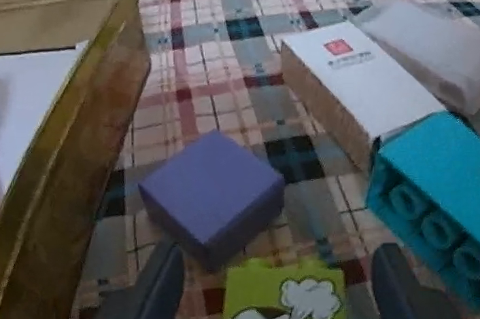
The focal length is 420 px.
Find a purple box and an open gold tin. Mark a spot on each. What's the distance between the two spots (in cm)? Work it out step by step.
Purple box: pixel (213, 193), depth ≈ 13.8 cm
Open gold tin: pixel (64, 159), depth ≈ 12.5 cm
Difference in the image plane ≈ 5.0 cm
Depth difference = 13.8 - 12.5 = 1.3 cm
Straight-line distance = sqrt(difference in the image plane^2 + depth difference^2) = sqrt(5.0^2 + 1.3^2) = 5.2 cm
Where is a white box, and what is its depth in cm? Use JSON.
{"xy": [356, 84], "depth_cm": 16.8}
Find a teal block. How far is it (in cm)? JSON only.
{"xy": [465, 206], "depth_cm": 12.0}
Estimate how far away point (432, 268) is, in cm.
13.8
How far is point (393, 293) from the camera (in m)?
0.09
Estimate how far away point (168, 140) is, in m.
0.18
